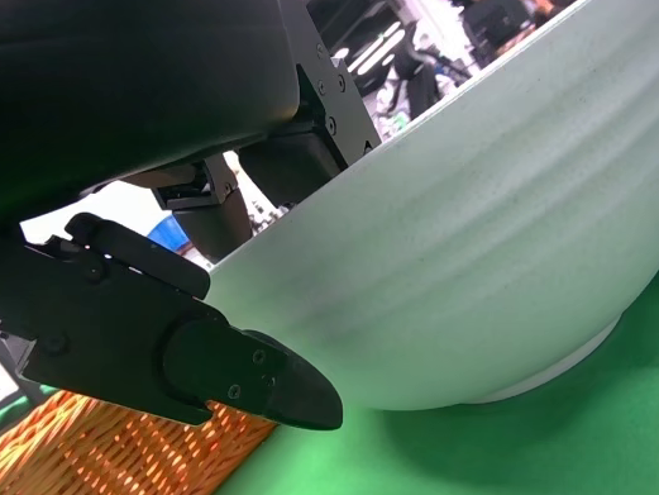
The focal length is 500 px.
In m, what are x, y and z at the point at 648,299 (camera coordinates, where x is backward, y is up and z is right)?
(-0.171, -0.018, 0.108)

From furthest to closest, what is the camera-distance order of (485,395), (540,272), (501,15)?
1. (501,15)
2. (485,395)
3. (540,272)

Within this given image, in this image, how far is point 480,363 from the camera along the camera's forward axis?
139 mm

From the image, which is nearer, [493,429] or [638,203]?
[638,203]

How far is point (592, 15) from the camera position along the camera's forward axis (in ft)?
0.287

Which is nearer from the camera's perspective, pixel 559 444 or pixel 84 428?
pixel 559 444

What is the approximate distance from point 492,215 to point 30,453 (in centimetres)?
19.4

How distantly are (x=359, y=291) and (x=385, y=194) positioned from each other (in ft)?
0.075

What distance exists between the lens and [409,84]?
2.412 meters

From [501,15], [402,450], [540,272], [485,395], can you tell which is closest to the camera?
[540,272]

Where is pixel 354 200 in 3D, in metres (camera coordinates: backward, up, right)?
(-0.094, 0.009, 0.005)

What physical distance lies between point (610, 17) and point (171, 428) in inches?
9.29

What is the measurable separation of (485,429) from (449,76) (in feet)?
9.734

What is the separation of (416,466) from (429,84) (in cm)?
232.1

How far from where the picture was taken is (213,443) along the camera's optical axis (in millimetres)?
260

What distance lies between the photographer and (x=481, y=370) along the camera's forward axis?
141mm

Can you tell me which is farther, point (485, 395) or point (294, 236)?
point (485, 395)

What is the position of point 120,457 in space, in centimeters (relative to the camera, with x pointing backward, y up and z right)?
(-21.9, -9.6, -9.5)

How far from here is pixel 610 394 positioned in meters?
0.142

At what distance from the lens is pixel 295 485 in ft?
0.693

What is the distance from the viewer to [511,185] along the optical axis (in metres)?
0.097

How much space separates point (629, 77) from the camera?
0.112 meters

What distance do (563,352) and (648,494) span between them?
0.042 m
